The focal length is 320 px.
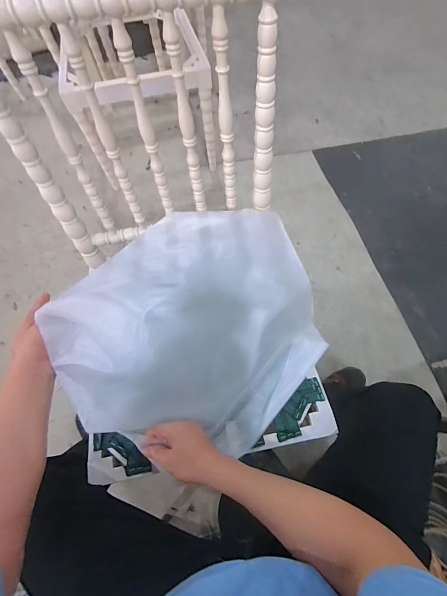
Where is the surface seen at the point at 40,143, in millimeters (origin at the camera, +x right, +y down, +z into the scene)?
(-284, -239, 511)

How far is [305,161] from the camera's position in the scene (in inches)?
55.87

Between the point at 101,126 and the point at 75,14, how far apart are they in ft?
0.427

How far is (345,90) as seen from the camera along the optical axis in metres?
1.734

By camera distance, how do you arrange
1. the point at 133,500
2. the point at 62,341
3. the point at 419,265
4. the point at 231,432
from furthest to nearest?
the point at 419,265 → the point at 133,500 → the point at 231,432 → the point at 62,341

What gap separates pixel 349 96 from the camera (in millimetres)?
1683

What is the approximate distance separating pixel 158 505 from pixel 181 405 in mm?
530

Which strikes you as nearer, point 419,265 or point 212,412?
point 212,412

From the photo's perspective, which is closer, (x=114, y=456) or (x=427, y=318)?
(x=114, y=456)

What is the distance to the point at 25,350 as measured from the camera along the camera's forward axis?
525 millimetres

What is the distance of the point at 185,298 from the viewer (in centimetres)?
59.3

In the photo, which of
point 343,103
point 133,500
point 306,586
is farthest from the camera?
point 343,103

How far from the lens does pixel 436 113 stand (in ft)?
5.527

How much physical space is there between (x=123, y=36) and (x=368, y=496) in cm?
75.2

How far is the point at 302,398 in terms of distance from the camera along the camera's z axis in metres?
0.611

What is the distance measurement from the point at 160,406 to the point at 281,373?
9.51 inches

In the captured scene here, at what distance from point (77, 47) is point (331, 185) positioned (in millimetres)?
1195

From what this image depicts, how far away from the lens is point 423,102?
5.331 feet

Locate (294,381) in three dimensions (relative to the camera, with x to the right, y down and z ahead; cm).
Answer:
(14.2, 16.8, 62.0)

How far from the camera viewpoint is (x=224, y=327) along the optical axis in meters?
0.617

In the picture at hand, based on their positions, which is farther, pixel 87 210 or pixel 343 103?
pixel 343 103

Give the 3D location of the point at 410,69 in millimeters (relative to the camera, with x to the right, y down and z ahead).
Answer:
(1098, -1340, 1848)

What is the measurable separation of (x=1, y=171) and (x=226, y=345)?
1.426 metres
